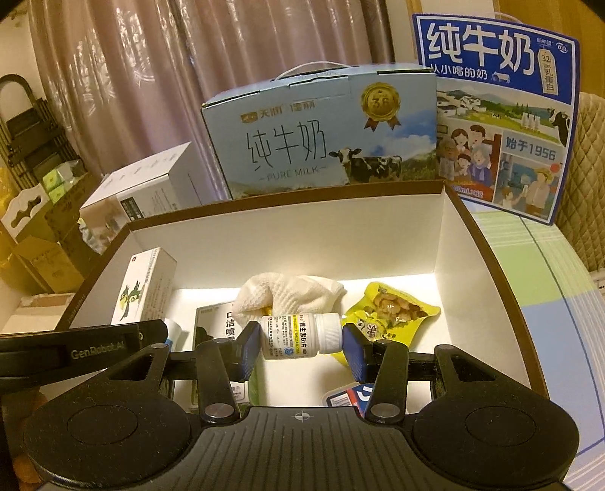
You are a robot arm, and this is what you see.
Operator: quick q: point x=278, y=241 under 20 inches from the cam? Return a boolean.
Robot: true
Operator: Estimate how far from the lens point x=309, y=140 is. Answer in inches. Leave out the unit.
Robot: 12.1
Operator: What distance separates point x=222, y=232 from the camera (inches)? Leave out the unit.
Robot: 11.0
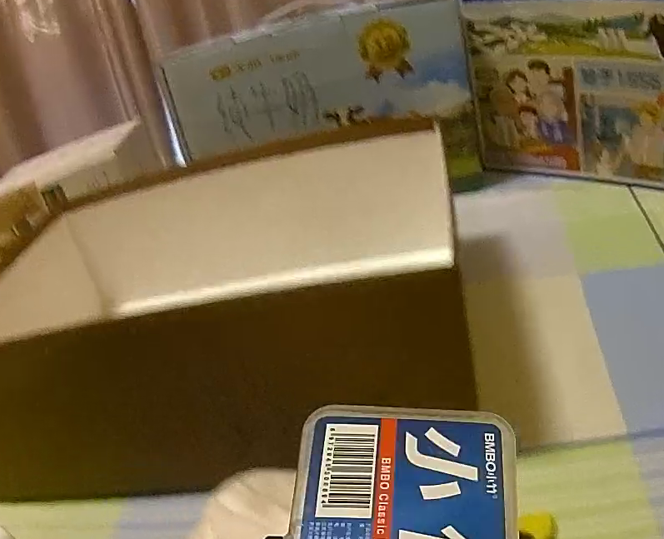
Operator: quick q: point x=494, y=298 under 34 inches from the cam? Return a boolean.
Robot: true
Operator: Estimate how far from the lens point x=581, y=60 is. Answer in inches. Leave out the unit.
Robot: 21.0
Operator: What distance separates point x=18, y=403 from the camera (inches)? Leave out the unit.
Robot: 12.6
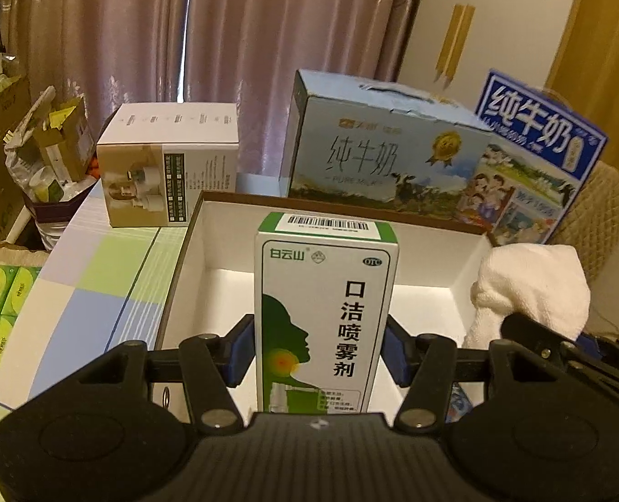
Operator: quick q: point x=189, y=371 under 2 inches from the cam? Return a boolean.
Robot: false
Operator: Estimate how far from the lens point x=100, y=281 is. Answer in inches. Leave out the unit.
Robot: 14.2
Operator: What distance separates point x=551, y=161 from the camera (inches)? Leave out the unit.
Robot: 17.0
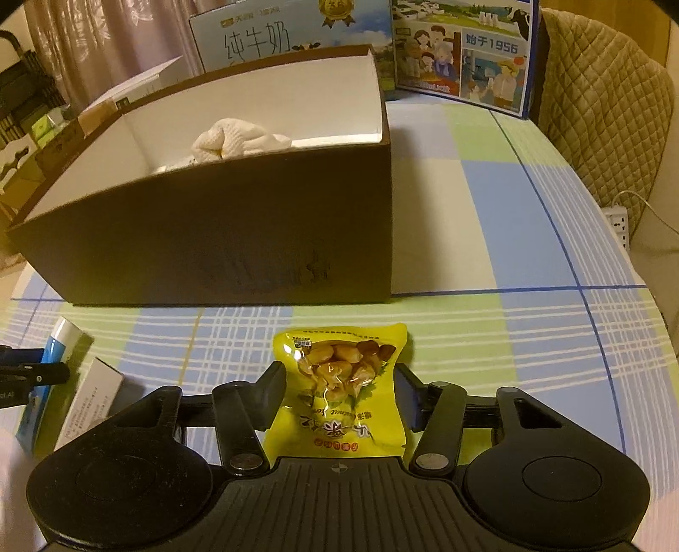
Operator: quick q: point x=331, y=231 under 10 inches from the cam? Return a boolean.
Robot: true
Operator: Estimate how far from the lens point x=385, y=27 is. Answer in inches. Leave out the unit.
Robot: 12.5
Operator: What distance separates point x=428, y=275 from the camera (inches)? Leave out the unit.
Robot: 8.9
